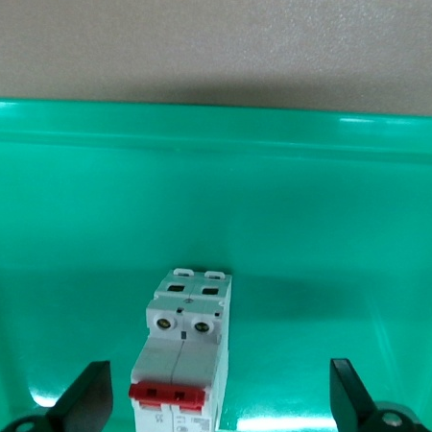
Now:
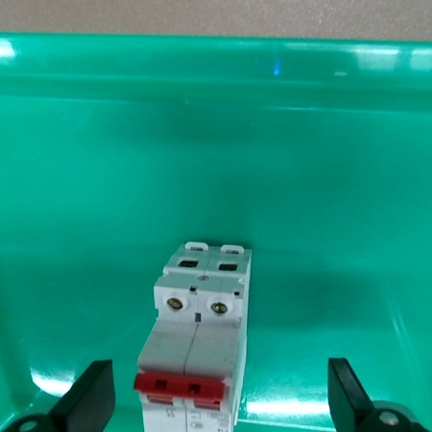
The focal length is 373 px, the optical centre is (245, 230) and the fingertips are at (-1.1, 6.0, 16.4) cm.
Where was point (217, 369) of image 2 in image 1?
[200, 379]
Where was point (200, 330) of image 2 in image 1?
[185, 346]
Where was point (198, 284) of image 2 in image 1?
[184, 306]
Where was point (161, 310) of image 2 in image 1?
[152, 329]
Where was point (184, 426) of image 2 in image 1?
[171, 430]
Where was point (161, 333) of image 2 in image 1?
[152, 349]
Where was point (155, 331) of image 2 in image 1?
[146, 347]
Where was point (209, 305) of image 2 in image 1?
[193, 325]
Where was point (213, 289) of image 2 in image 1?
[197, 311]
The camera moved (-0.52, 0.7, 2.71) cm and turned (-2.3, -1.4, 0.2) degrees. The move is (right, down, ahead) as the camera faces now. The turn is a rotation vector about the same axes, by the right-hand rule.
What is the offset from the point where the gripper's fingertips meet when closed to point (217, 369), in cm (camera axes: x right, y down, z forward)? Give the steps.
Match in image 1: (200, 379)
Lens distortion: small
With the camera's turn undone = (200, 379) rotated by (2.3, 1.4, -0.2) degrees = (210, 362)
Disparity in x = 210 - 217 = -7 px, too small to triangulate
Estimated depth ≈ 13.3 cm
Right of the camera = (x - centre x) * depth / focal length = (217 - 245) * 13.3 / 373 = -1.0 cm
Down from the camera = (y - centre y) * depth / focal length = (369 - 230) * 13.3 / 373 = 5.0 cm
Offset = (right, down, depth) - fingertips = (-1.0, 5.0, 13.3) - (-1.1, 6.0, 16.4) = (0.1, -1.0, -3.1) cm
Between the fingers? maybe
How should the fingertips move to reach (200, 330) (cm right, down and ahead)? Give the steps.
Match in image 1: (185, 346)
Lens distortion: small
With the camera's turn undone = (185, 346) rotated by (2.3, 1.4, -0.2) degrees = (195, 330)
Disparity in x = 195 - 200 = -5 px, too small to triangulate
Estimated depth ≈ 14.9 cm
Right of the camera = (x - centre x) * depth / focal length = (200 - 245) * 14.9 / 373 = -1.8 cm
Down from the camera = (y - centre y) * depth / focal length = (330 - 230) * 14.9 / 373 = 4.0 cm
Offset = (right, down, depth) - fingertips = (-1.8, 4.0, 14.9) - (-1.1, 6.0, 16.4) = (-0.7, -2.0, -1.5) cm
Between the fingers? no
